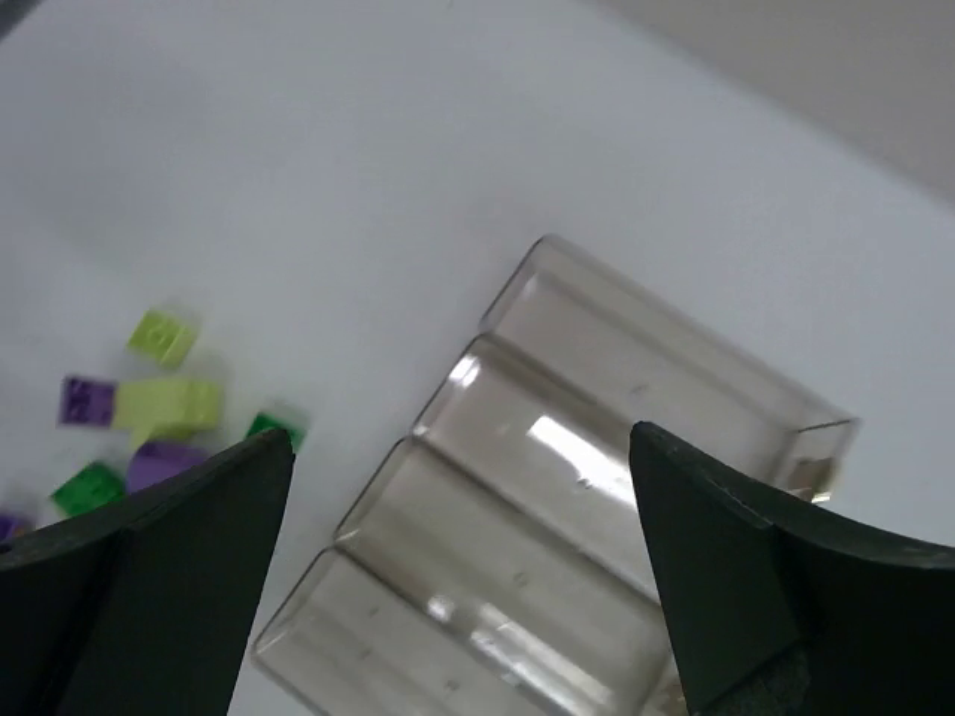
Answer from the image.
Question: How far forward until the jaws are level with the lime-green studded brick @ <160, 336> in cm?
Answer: 20.2 centimeters

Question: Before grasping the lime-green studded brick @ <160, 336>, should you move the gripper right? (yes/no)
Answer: no

